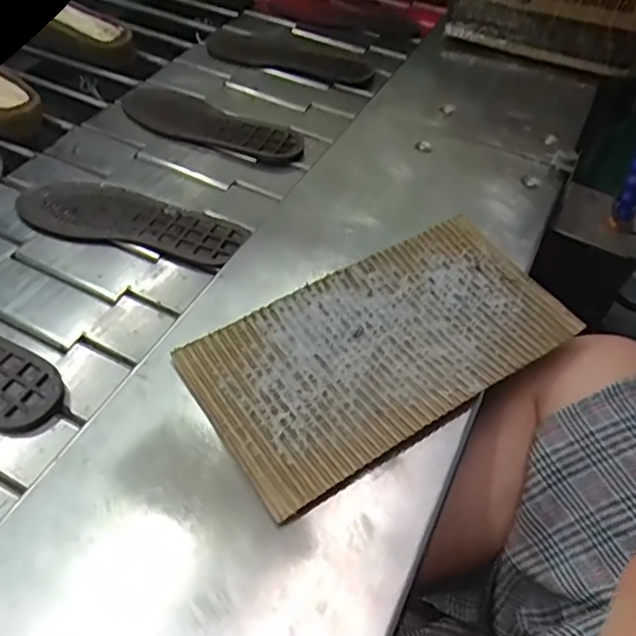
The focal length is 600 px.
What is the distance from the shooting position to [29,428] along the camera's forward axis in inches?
18.22

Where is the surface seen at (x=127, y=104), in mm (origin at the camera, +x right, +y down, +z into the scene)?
(-244, -273, 764)

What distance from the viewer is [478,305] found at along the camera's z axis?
0.515 meters

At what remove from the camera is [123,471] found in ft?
1.329

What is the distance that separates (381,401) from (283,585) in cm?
14.5

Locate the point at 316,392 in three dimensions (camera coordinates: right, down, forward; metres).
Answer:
(-0.001, 0.055, 0.447)

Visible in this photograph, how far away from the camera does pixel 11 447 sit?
0.456 m

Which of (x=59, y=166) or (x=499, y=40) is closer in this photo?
(x=59, y=166)

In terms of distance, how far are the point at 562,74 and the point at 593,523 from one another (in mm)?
598

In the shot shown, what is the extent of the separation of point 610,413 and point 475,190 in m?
0.267

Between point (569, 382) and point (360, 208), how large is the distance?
0.832ft

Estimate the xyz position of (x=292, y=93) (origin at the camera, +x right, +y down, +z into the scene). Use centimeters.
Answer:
(-3.5, -30.8, 81.9)

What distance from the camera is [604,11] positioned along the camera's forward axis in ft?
2.325

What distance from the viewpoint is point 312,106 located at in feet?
2.600

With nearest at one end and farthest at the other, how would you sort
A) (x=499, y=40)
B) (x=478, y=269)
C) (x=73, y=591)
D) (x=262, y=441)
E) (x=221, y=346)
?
(x=73, y=591) → (x=262, y=441) → (x=221, y=346) → (x=478, y=269) → (x=499, y=40)

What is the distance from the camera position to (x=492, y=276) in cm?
53.6

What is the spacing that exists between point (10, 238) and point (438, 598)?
1.750 ft

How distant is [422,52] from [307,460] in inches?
25.27

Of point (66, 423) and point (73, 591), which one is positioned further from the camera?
point (66, 423)

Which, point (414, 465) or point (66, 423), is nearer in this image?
point (414, 465)

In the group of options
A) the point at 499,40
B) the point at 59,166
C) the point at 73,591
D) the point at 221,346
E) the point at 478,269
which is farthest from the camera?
the point at 499,40

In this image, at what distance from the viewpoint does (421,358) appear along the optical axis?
0.476 m

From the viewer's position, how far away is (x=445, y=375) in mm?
463
